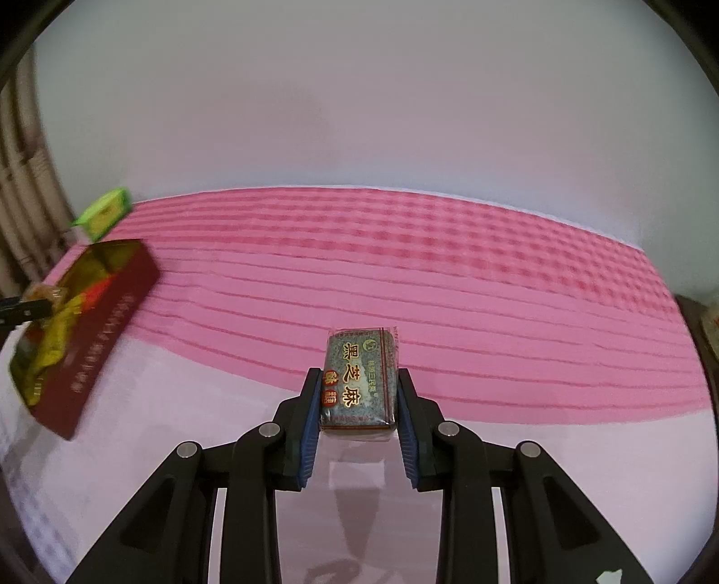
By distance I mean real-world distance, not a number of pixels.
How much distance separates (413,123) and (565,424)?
1.160ft

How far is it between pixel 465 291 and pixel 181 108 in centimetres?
49.7

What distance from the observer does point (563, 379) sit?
0.162 metres

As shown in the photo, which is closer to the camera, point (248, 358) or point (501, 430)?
point (501, 430)

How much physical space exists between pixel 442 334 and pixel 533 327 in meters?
0.084

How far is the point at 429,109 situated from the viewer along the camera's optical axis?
11.21 inches

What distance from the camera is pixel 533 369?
17.1 cm

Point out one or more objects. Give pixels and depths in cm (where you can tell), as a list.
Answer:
- black sesame bar [361,383]: 10.6 cm
- tin [78,324]

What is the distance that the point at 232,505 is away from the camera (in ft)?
0.143

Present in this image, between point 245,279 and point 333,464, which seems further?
point 245,279

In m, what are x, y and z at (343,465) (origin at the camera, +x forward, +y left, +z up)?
(0.137, 0.009, -0.099)

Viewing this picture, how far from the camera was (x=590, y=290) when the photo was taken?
0.737 ft

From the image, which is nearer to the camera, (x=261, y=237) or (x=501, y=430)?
(x=501, y=430)

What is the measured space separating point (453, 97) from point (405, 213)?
16.5 cm

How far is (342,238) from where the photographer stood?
0.288 metres

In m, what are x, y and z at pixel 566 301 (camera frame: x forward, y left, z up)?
(0.216, -0.200, -0.006)

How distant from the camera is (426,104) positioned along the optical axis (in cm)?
28.1

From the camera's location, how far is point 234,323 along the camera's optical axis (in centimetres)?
21.3
